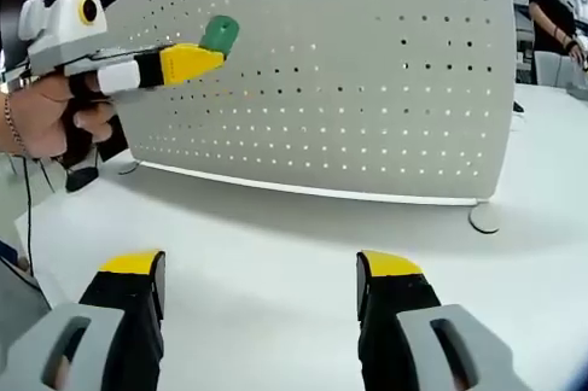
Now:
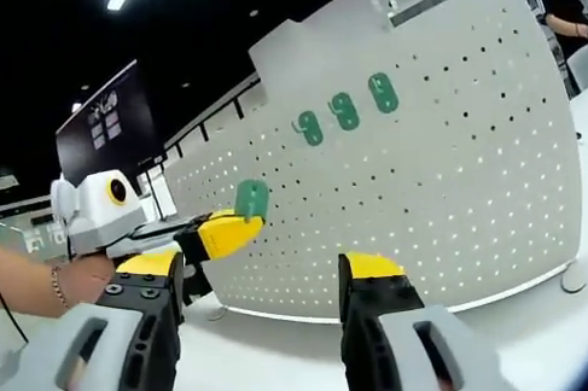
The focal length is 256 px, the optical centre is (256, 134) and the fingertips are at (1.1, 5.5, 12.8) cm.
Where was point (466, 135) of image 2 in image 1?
[394, 14]
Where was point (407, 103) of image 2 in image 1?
out of view
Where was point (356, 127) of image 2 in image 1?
out of view
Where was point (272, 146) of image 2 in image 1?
out of view
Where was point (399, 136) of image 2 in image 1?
out of view
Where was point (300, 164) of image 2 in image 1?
[221, 6]
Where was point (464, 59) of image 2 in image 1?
out of view
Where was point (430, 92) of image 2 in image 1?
out of view
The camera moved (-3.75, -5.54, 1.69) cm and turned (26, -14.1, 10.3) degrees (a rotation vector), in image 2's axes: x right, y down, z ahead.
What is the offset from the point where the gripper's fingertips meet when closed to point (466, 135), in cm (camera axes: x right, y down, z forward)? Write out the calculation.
Match in image 1: (394, 14)
Lens distortion: too large to triangulate
Depth by eye ≈ 20.2 cm
Right of the camera ≈ 22.0 cm
Down from the camera ≈ 0.2 cm
From the fingertips = (right, down, depth) − fingertips = (22.0, 0.2, 20.2) − (1.1, 5.5, 12.8) = (20.9, -5.3, 7.4) cm
Between the fingers? no
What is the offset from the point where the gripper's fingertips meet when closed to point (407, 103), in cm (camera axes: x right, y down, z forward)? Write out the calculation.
Match in image 1: out of view, so can't triangulate
Depth by eye ≈ 24.1 cm
Right of the camera ≈ 16.3 cm
Down from the camera ≈ -3.4 cm
From the fingertips = (right, down, depth) − fingertips = (16.3, -3.4, 24.1) − (1.1, 5.5, 12.8) = (15.2, -8.9, 11.3) cm
Between the fingers? no
